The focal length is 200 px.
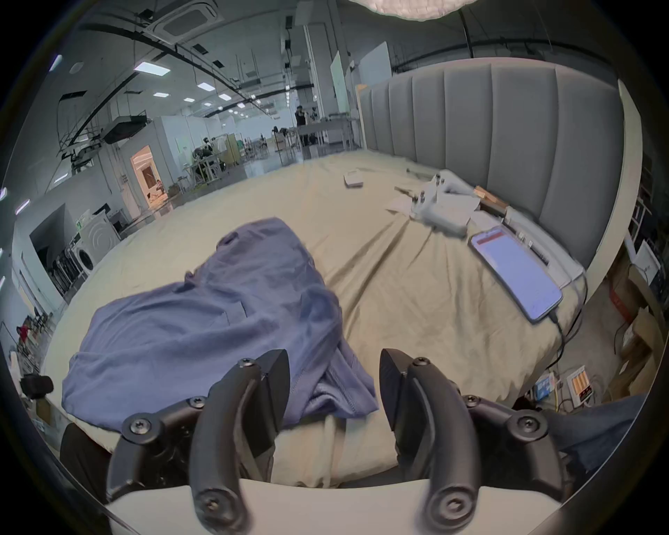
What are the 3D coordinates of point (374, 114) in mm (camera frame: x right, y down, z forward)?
(185, -716, 732)

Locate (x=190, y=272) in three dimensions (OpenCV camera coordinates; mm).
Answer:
(-275, 10, 314)

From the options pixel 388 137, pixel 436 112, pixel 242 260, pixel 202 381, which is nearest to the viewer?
pixel 202 381

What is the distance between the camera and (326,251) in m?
0.301

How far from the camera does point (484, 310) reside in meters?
0.176

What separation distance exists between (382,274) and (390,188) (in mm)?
308

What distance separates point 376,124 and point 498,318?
932 mm

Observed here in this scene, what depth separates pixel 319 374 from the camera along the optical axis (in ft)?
0.516

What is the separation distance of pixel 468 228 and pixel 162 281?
24.01 inches

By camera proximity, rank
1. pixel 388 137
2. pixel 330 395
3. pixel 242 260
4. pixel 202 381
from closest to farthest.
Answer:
pixel 330 395, pixel 202 381, pixel 242 260, pixel 388 137

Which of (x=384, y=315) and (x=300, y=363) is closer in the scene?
(x=300, y=363)

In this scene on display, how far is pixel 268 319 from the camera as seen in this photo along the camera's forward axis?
20.5cm

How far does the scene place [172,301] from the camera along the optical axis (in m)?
0.266

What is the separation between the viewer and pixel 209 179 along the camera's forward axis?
4596 mm

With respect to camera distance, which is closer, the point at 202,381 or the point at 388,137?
the point at 202,381

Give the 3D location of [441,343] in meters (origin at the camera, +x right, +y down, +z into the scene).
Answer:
(0.103, 0.073, 0.163)

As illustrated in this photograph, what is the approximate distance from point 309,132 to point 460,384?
3323 mm

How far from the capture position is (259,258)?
0.963 feet

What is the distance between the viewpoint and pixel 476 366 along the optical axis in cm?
13.6

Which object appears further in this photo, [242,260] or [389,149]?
[389,149]

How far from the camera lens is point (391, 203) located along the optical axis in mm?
393

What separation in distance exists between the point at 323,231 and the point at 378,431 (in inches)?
11.99

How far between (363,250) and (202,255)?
0.333 m
